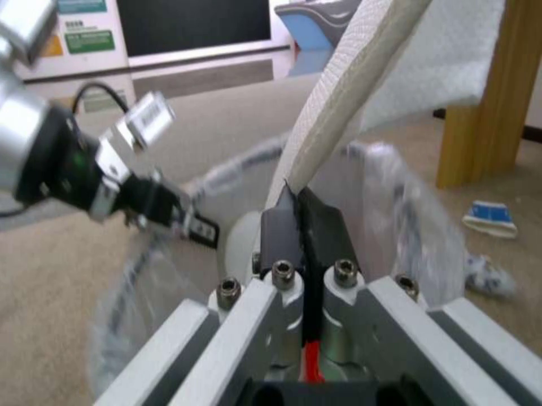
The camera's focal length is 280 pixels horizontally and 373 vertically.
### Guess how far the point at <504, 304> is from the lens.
57.1 cm

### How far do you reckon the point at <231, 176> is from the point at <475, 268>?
59.9 cm

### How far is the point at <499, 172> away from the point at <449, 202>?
30.1 cm

